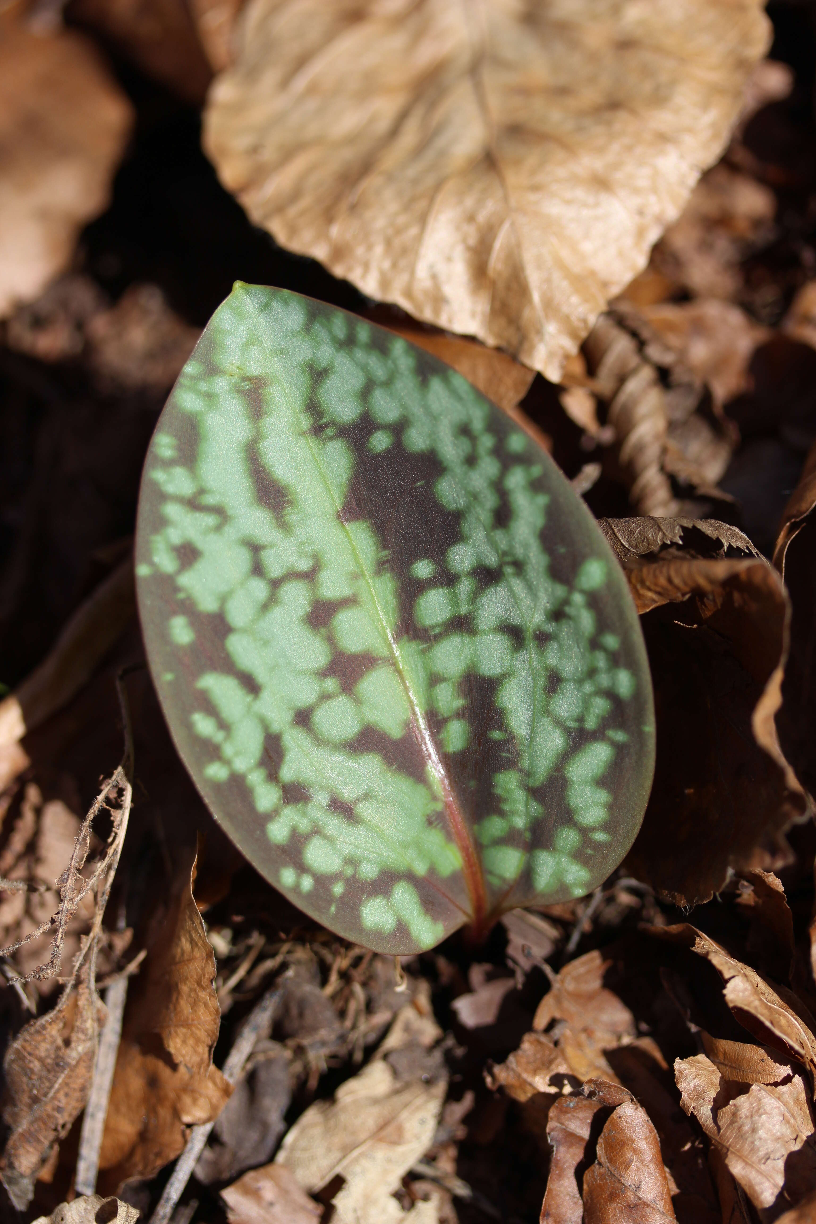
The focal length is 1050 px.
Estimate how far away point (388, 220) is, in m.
0.138
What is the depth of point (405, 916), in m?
0.106
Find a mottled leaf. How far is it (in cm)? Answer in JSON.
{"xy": [387, 628], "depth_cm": 10.2}
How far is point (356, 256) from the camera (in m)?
0.139
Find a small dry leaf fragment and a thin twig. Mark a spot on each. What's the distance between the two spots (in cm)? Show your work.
Small dry leaf fragment: pixel (165, 1051), depth ≈ 11.5 cm
Thin twig: pixel (113, 992), depth ≈ 12.0 cm
Difference across the image ≈ 0.9 cm
Depth difference = 12.0 − 11.5 = 0.5 cm
Distance = √(difference across the image² + depth difference²) = √(0.9² + 0.5²) = 1.0 cm
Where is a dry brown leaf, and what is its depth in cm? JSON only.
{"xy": [711, 703], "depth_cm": 10.7}
